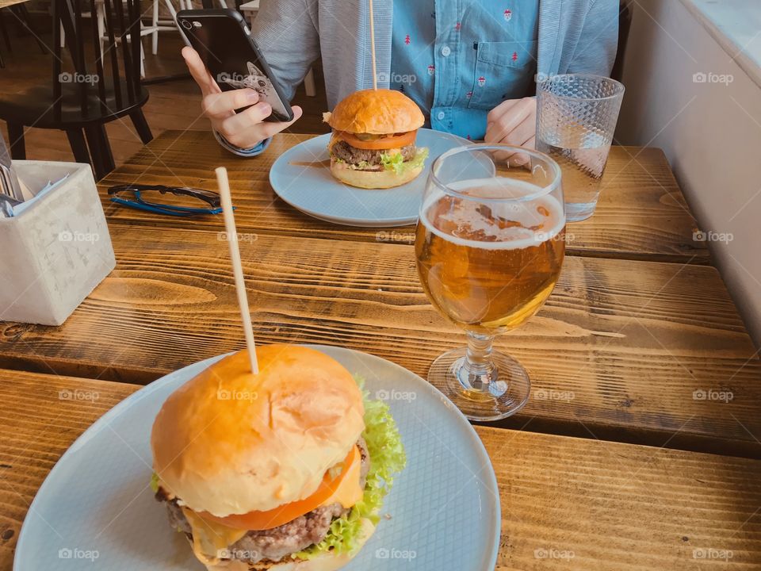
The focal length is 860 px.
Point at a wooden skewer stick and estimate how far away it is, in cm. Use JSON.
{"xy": [236, 263], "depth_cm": 42.4}
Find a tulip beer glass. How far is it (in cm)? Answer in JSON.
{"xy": [489, 263], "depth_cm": 51.2}
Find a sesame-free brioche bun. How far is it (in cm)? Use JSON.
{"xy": [257, 430], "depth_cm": 44.0}
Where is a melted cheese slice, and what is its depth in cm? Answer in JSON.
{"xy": [230, 536], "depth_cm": 45.5}
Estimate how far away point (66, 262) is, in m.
0.64
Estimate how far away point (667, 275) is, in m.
0.67
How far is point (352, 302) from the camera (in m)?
0.66
